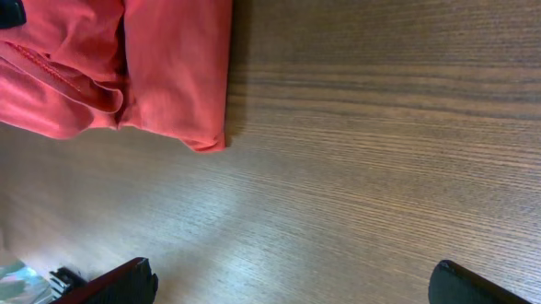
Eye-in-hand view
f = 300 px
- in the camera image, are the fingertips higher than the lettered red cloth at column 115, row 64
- No.
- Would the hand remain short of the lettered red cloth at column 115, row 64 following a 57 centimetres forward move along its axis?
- No.
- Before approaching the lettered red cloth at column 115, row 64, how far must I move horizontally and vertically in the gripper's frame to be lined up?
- Move 180 millimetres to the left and 39 millimetres up.
